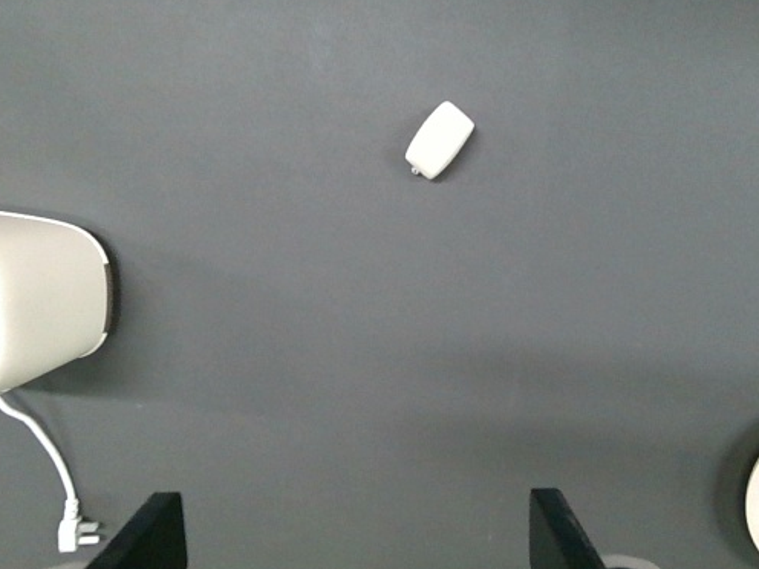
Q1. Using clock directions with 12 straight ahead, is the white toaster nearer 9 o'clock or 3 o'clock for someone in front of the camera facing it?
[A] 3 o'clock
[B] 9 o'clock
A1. A

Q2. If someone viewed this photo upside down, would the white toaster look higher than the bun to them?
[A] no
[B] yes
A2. B

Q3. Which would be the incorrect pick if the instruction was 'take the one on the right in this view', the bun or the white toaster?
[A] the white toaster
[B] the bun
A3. A

